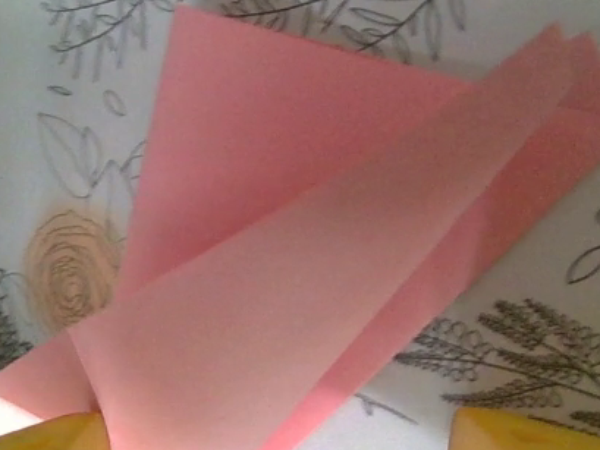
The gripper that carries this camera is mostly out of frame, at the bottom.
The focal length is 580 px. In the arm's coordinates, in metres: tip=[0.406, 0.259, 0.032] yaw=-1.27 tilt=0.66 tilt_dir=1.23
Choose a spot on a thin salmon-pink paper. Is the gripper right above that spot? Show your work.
Thin salmon-pink paper: pixel (332, 191)
Where the gripper would land: (312, 413)
Gap right in the image ≈ 0.009 m
Gap up in the image ≈ 0.040 m
Image right, in the arm's axes = (cos(yaw), sin(yaw)) = (cos(-1.27), sin(-1.27)) = (0.296, -0.955)
Image up, in the arm's axes = (-sin(yaw), cos(yaw)) = (0.955, 0.296)
Move = gap right × image right + gap up × image up = 0.009 × (0.296, -0.955) + 0.040 × (0.955, 0.296) = (0.041, 0.003) m
New position = tip + move = (0.406, 0.259) + (0.041, 0.003) = (0.447, 0.262) m
Distance to move = √(0.041² + 0.003²) = 0.041 m
Lined up (within 0.02 m)? 0.041 ≥ 0.02, so no
